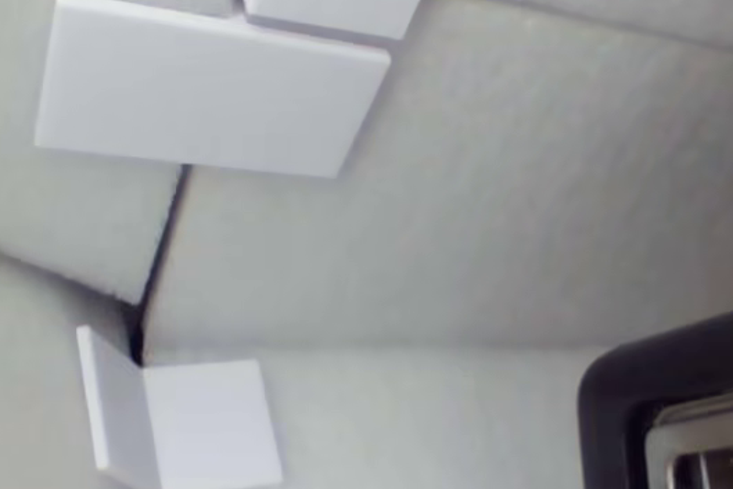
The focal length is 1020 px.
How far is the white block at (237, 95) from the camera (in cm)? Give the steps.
Actual size ≈ 12.6 cm
Endpoints: (45, 68), (365, 113)
Apparent size = √((365 − 45)² + (113 − 68)²) = 323 px
Distance from the camera = focal length × actual size / apparent size = 1020 × 12.6 / 323 = 39.8 cm
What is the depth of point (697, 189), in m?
0.581
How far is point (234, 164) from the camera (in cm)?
45.8
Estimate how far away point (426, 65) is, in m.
0.443
